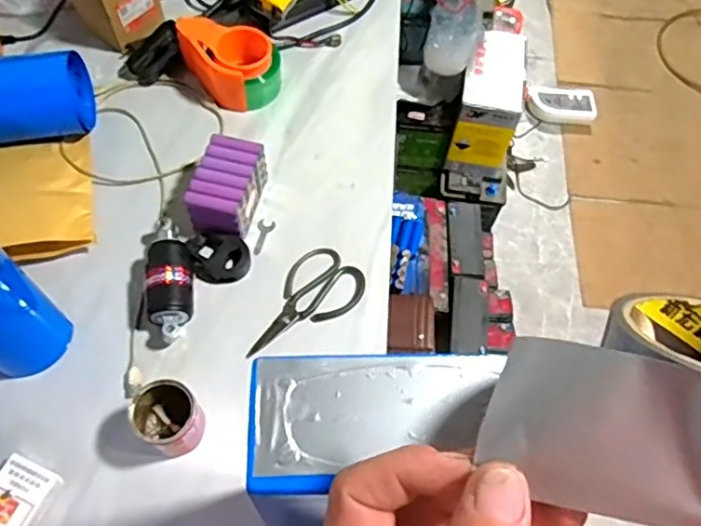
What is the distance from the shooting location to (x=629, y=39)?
2041mm

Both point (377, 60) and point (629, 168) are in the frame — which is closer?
point (377, 60)

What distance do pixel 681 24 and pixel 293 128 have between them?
6.078 ft

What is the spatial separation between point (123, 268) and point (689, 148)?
174.6 cm

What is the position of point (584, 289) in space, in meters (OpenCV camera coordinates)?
(0.624, 0.072, 1.591)

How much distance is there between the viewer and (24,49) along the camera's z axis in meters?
0.882

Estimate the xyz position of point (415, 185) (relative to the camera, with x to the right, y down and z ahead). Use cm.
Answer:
(17.4, -20.6, 160.1)

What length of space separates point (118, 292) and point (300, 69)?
42.1 centimetres

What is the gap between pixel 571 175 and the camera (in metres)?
1.786

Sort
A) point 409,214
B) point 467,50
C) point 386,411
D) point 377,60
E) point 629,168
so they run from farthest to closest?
point 629,168
point 467,50
point 409,214
point 377,60
point 386,411

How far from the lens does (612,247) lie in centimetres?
165.1

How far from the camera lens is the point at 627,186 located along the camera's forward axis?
1.779 m

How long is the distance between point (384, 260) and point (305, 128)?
9.10 inches

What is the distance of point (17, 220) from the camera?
0.711 m

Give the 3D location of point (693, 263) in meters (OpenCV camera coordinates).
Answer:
(0.942, 0.000, 1.636)

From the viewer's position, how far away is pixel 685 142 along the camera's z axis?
1840 millimetres

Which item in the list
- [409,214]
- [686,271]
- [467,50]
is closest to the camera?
[409,214]

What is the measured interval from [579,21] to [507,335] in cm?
130.5

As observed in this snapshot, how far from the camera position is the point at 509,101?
4.416 ft

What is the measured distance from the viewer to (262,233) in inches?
30.39

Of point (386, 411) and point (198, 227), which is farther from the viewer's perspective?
point (198, 227)

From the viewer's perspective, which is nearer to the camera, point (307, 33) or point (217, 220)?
point (217, 220)

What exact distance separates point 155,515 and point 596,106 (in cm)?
172.0
